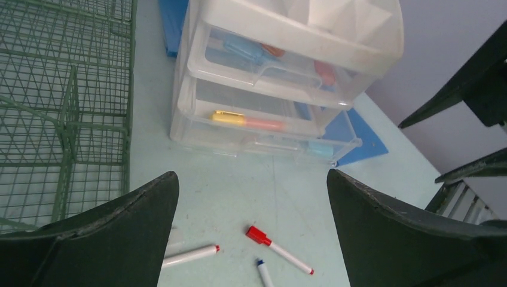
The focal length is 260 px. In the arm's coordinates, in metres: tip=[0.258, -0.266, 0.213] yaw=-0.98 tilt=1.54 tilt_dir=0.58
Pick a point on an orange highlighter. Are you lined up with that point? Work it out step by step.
Orange highlighter: at (224, 116)
Spot straight below the gripper: (187, 258)
Offset right in the image ~ 0.005 m
Offset up in the image ~ 0.142 m
Image right, in the arm's axes = (cos(yaw), sin(yaw)) = (cos(-0.98), sin(-0.98)) = (0.557, -0.830)
Image up, in the arm's axes = (-sin(yaw), cos(yaw)) = (0.830, 0.557)
Move = offset right * image right + offset up * image up = 0.005 * (0.557, -0.830) + 0.142 * (0.830, 0.557) = (0.121, 0.075) m
Goal = tip + move = (0.258, -0.266) + (0.121, 0.075) = (0.379, -0.191) m
Distance to move = sqrt(0.121**2 + 0.075**2) = 0.142 m
Lined up (within 0.02 m)? 0.142 >= 0.02, so no
